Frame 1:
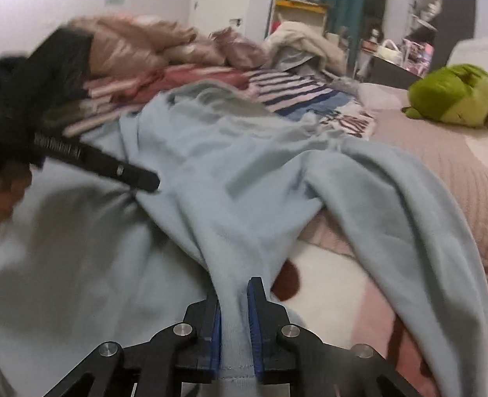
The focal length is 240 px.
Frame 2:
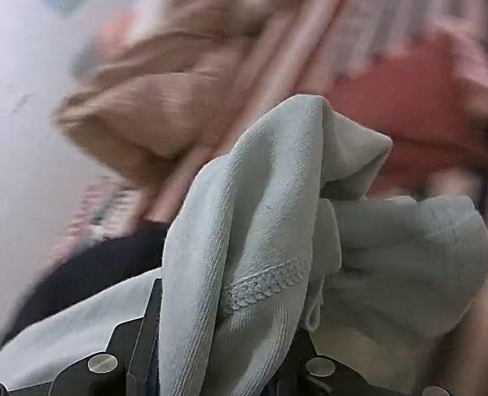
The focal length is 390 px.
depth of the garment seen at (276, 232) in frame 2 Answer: 8.2 centimetres
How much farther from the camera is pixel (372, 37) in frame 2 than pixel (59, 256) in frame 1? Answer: 44.4 centimetres
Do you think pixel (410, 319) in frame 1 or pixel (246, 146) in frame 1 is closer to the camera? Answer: Pixel (410, 319) in frame 1
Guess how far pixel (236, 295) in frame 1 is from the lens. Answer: 11.7 centimetres
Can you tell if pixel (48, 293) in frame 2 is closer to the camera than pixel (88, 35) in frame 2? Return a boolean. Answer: True
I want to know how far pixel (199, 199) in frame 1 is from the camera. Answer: 17.4 centimetres
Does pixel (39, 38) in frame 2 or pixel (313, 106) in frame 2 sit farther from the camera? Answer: Pixel (39, 38) in frame 2
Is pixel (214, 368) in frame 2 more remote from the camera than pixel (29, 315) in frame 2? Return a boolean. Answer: False
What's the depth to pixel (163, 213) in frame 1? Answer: 16.7 centimetres
